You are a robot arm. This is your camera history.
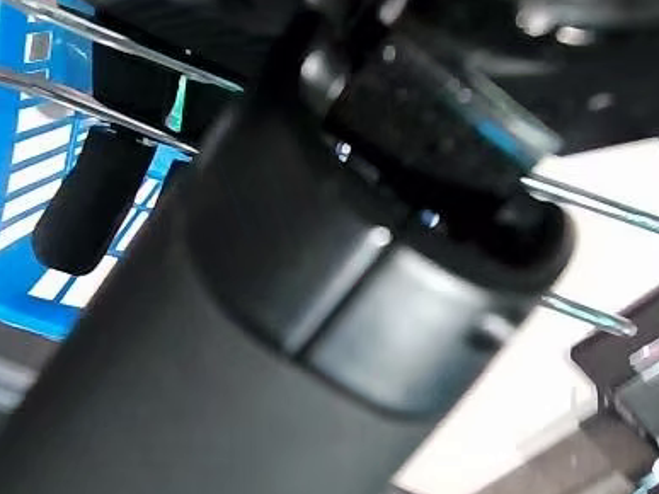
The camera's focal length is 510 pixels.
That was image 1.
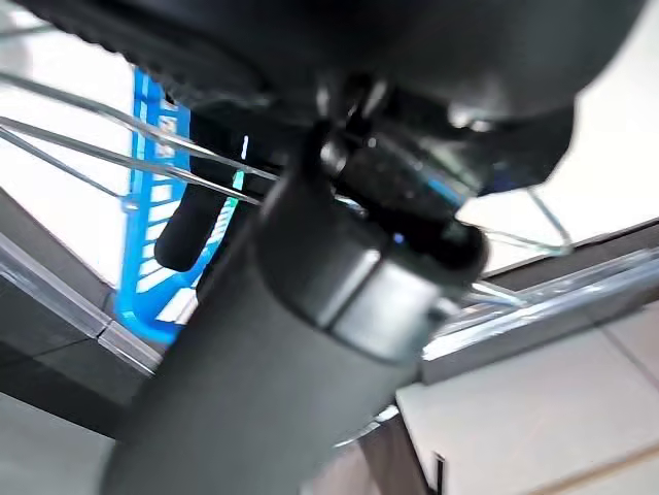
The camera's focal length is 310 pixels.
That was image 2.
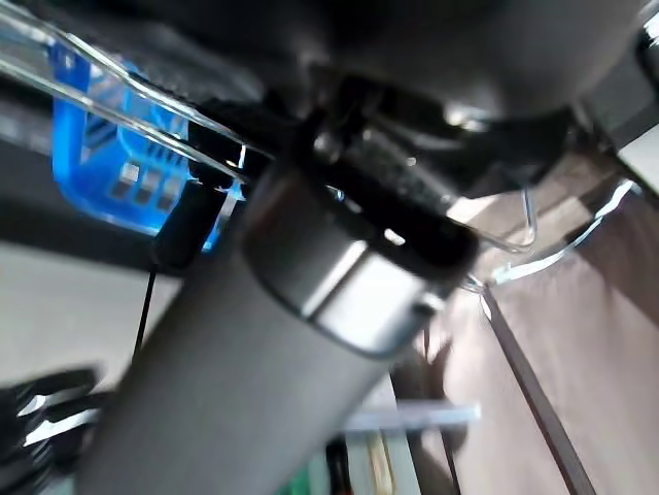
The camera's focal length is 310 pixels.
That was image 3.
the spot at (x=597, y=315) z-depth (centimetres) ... 71
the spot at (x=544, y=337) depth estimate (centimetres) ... 78
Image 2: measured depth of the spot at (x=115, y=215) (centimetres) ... 50
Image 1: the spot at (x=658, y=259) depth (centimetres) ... 86
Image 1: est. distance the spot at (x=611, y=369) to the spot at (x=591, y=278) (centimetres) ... 17
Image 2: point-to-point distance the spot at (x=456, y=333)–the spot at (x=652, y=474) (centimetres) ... 55
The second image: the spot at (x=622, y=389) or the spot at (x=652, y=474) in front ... spot at (x=652, y=474)
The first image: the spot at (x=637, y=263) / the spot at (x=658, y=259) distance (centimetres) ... 4
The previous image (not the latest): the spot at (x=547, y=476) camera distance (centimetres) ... 74
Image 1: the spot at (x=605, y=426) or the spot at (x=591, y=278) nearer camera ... spot at (x=591, y=278)
